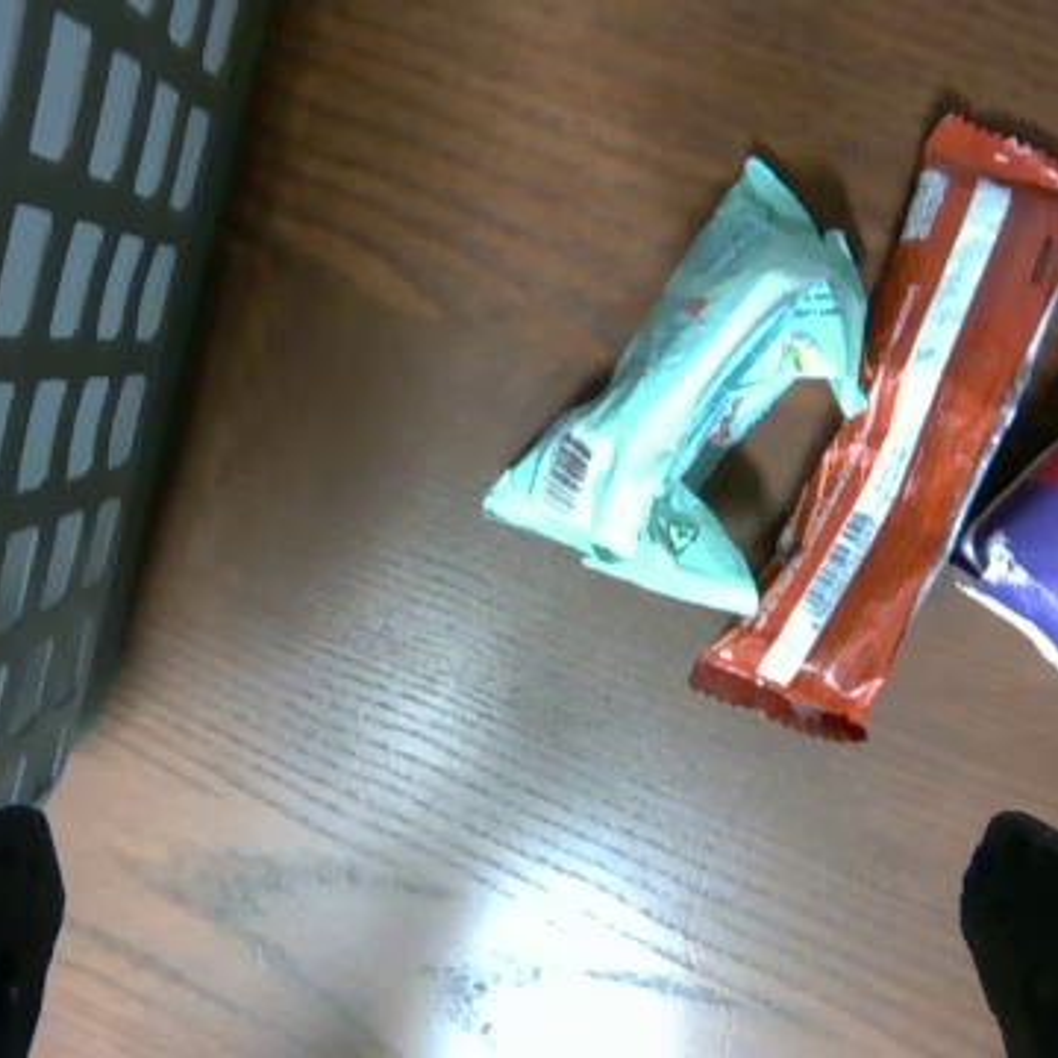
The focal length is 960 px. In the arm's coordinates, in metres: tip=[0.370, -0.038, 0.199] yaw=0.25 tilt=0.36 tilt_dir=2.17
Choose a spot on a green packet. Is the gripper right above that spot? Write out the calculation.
Green packet: at (753, 324)
Spot straight below the gripper: (588, 560)
Error right in the image ≈ 0.042 m
Error up in the image ≈ 0.068 m
Image right, in the arm's axes = (cos(yaw), sin(yaw)) = (cos(0.25), sin(0.25)) = (0.969, 0.247)
Image up, in the arm's axes = (-sin(yaw), cos(yaw)) = (-0.247, 0.969)
Move = error right · image right + error up · image up = 0.042 · (0.969, 0.247) + 0.068 · (-0.247, 0.969) = (0.024, 0.076) m
Target = tip + move = (0.370, -0.038) + (0.024, 0.076) = (0.394, 0.038) m
Distance to move = √(0.024² + 0.076²) = 0.080 m
Lined up (within 0.02 m)? 0.080 ≥ 0.02, so no
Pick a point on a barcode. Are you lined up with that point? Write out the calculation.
Barcode: at (833, 577)
Spot straight below the gripper: (588, 560)
Error right in the image ≈ 0.067 m
Error up in the image ≈ 0.001 m
Image right, in the arm's axes = (cos(yaw), sin(yaw)) = (cos(0.25), sin(0.25)) = (0.969, 0.247)
Image up, in the arm's axes = (-sin(yaw), cos(yaw)) = (-0.247, 0.969)
Move = error right · image right + error up · image up = 0.067 · (0.969, 0.247) + 0.001 · (-0.247, 0.969) = (0.065, 0.018) m
Target = tip + move = (0.370, -0.038) + (0.065, 0.018) = (0.435, -0.020) m
Distance to move = √(0.065² + 0.018²) = 0.067 m
Lined up (within 0.02 m)? 0.067 ≥ 0.02, so no
